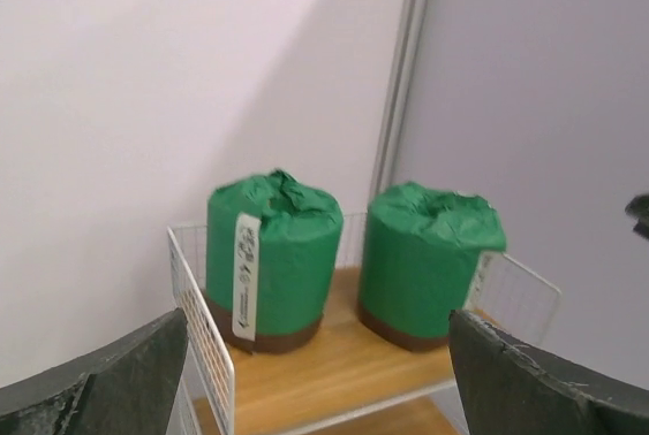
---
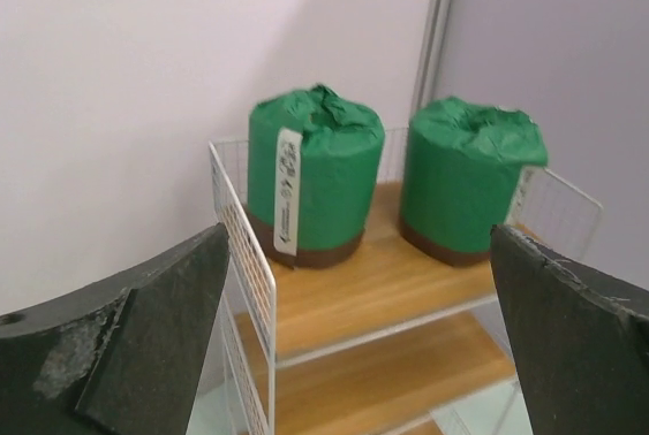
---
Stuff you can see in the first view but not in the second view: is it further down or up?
up

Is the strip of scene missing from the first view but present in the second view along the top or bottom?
bottom

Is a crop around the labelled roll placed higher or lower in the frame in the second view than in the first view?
higher

